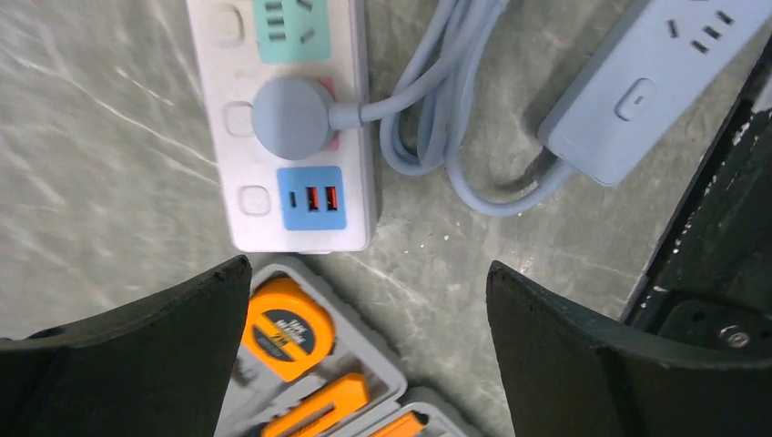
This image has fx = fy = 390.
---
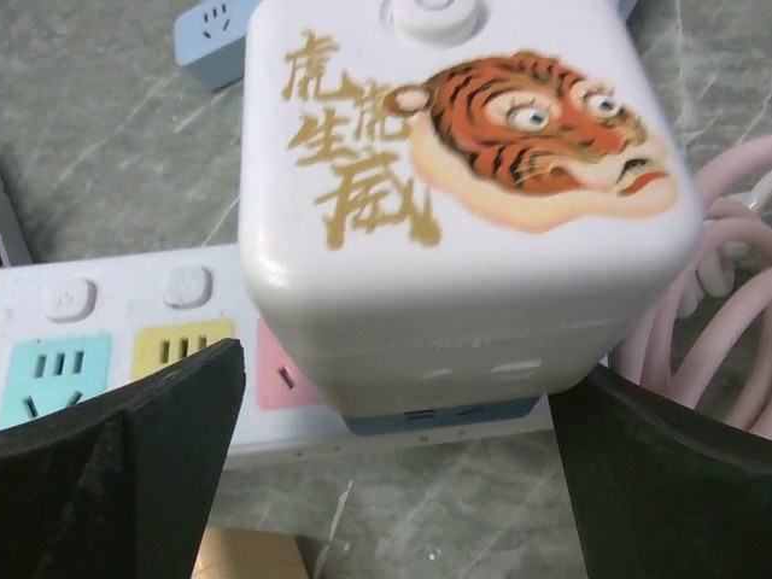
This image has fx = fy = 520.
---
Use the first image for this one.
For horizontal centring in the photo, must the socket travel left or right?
left
